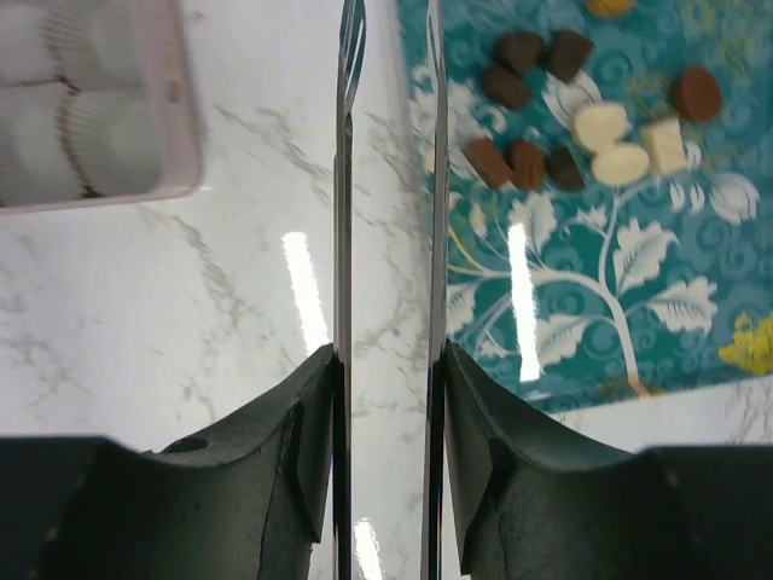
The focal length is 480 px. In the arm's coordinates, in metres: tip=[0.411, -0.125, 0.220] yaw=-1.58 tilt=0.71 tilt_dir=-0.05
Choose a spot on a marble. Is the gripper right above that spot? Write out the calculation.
Marble: at (151, 317)
Going straight down, the gripper lands at: (382, 270)
Gap right in the picture ≈ -0.172 m
Gap up in the picture ≈ -0.032 m
Picture right, in the arm's axes = (cos(yaw), sin(yaw)) = (cos(-1.58), sin(-1.58)) = (-0.009, -1.000)
Picture up, in the arm's axes = (-sin(yaw), cos(yaw)) = (1.000, -0.009)
Move = gap right × picture right + gap up × picture up = -0.172 × (-0.009, -1.000) + (-0.032) × (1.000, -0.009) = (-0.030, 0.172) m
Goal = tip + move = (0.411, -0.125) + (-0.030, 0.172) = (0.381, 0.047) m
Length of the move = √((-0.030)² + 0.172²) = 0.175 m
Lined up (within 0.02 m)? 0.175 ≥ 0.02, so no
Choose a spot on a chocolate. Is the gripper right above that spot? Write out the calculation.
Chocolate: at (503, 87)
Going straight down, the gripper lands at: (382, 270)
Gap right in the picture ≈ 0.077 m
Gap up in the picture ≈ 0.121 m
Picture right, in the arm's axes = (cos(yaw), sin(yaw)) = (cos(-1.58), sin(-1.58)) = (-0.009, -1.000)
Picture up, in the arm's axes = (-sin(yaw), cos(yaw)) = (1.000, -0.009)
Move = gap right × picture right + gap up × picture up = 0.077 × (-0.009, -1.000) + 0.121 × (1.000, -0.009) = (0.120, -0.078) m
Goal = tip + move = (0.411, -0.125) + (0.120, -0.078) = (0.531, -0.203) m
Length of the move = √(0.120² + (-0.078)²) = 0.143 m
Lined up (within 0.02 m)? 0.143 ≥ 0.02, so no
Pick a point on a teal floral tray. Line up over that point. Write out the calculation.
Teal floral tray: at (605, 295)
Going straight down, the gripper lands at: (382, 270)
Gap right in the picture ≈ 0.167 m
Gap up in the picture ≈ -0.020 m
Picture right, in the arm's axes = (cos(yaw), sin(yaw)) = (cos(-1.58), sin(-1.58)) = (-0.009, -1.000)
Picture up, in the arm's axes = (-sin(yaw), cos(yaw)) = (1.000, -0.009)
Move = gap right × picture right + gap up × picture up = 0.167 × (-0.009, -1.000) + (-0.020) × (1.000, -0.009) = (-0.022, -0.167) m
Goal = tip + move = (0.411, -0.125) + (-0.022, -0.167) = (0.389, -0.292) m
Length of the move = √((-0.022)² + (-0.167)²) = 0.168 m
Lined up before moving (within 0.02 m)? 0.168 ≥ 0.02, so no
